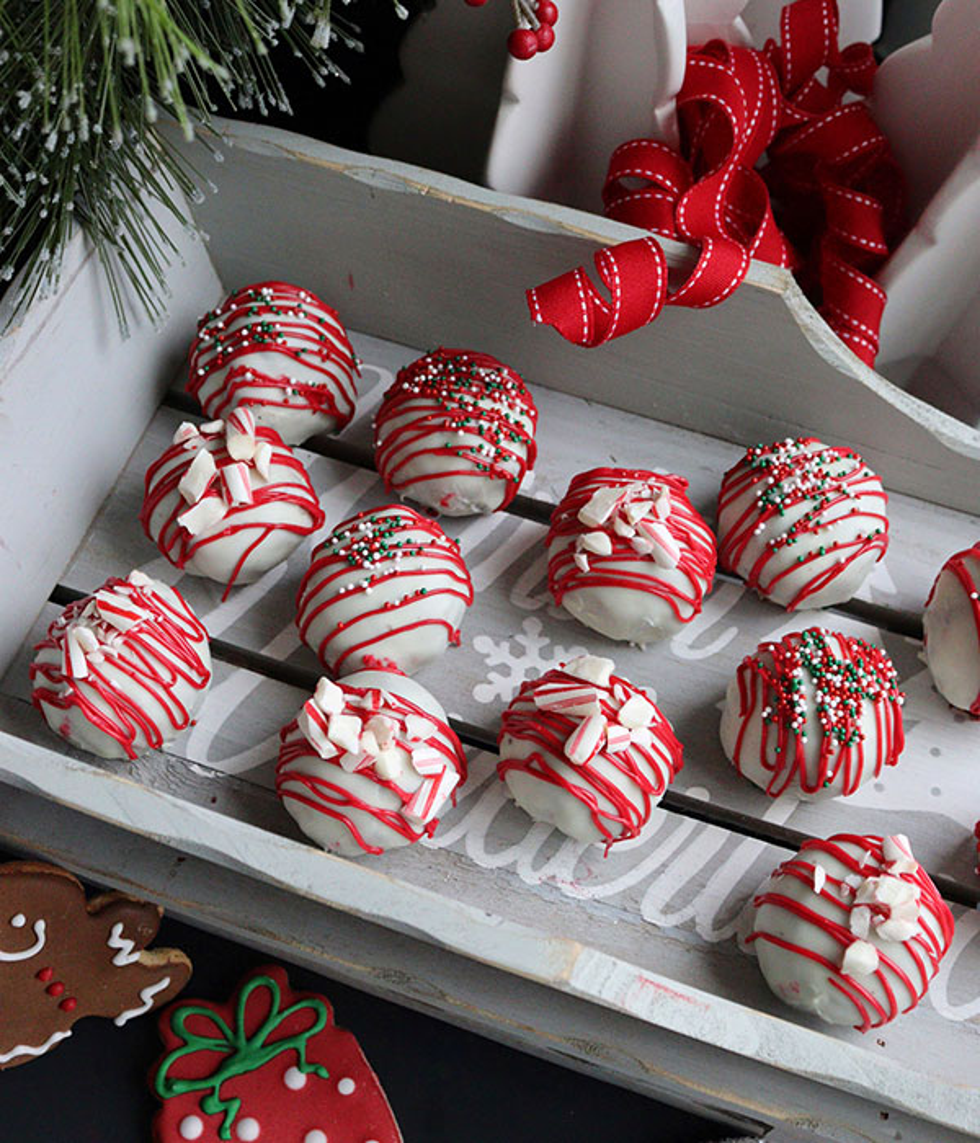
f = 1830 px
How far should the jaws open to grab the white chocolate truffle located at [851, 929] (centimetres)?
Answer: About 4.0 cm
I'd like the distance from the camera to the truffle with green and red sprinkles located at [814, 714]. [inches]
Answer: About 15.3 in
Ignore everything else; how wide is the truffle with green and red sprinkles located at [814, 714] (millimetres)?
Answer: About 39 mm
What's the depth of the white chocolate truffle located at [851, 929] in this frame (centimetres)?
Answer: About 37.0 cm
